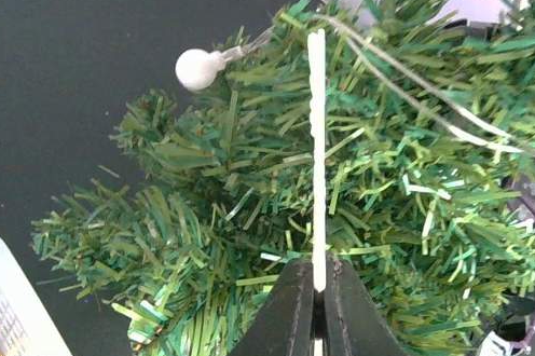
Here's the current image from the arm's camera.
- Which one is closer up, the basket at x=7, y=305 or the small white bulb?
- the small white bulb
- Straight-line distance, the basket at x=7, y=305 to the small white bulb at x=199, y=66?
- around 0.242 m
- How far should the jaws open to grab the small white bulb?
- around 0.017 m
